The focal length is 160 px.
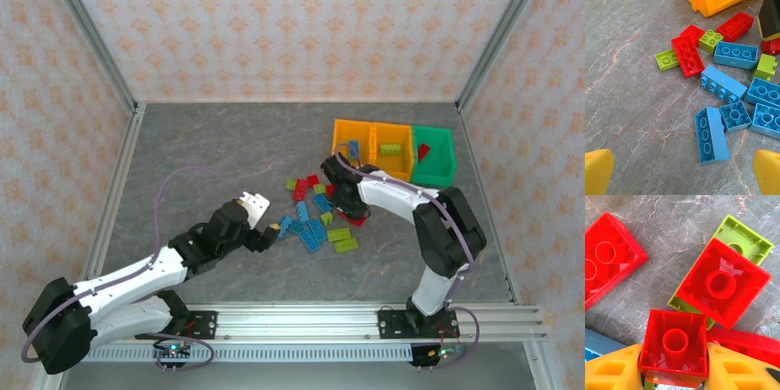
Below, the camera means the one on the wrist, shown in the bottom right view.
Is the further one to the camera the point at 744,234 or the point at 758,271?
the point at 744,234

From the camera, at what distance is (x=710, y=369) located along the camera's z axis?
0.071 meters

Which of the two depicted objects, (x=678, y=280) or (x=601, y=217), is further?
(x=678, y=280)

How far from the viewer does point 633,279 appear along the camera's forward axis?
114mm

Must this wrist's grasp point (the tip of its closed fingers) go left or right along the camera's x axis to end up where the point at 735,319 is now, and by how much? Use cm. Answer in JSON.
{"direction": "right", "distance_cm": 3.0}

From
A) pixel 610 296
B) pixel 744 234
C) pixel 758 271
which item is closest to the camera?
pixel 758 271

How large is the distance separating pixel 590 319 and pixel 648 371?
0.259 ft

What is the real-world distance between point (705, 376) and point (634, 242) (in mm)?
83

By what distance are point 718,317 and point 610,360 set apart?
0.055 meters

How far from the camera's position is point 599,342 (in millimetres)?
110

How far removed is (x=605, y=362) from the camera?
68 millimetres

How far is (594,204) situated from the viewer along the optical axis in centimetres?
10.6

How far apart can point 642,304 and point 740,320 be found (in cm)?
7.2

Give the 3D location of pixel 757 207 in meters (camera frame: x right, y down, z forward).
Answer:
(0.046, -0.053, 0.100)

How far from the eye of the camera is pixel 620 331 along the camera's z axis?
123 mm

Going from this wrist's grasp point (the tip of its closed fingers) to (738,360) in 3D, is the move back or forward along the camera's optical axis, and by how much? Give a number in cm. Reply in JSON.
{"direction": "back", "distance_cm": 2.3}

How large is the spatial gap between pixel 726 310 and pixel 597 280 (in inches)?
3.34

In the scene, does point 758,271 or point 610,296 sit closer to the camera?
point 758,271

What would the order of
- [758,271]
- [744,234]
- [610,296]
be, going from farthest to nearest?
[610,296]
[744,234]
[758,271]

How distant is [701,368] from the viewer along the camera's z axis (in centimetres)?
7.4

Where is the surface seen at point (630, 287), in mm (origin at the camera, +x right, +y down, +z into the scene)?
(-39, -4, 115)

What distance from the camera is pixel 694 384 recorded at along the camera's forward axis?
0.082 meters

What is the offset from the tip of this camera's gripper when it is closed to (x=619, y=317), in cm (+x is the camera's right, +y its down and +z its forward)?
(-4.4, -1.5, 2.7)

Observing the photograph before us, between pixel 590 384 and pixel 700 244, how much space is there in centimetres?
9.5

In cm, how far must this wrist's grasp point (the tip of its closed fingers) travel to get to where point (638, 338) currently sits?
4.2

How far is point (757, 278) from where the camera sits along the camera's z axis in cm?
7.5

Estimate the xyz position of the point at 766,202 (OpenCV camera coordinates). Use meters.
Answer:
(0.052, -0.055, 0.100)
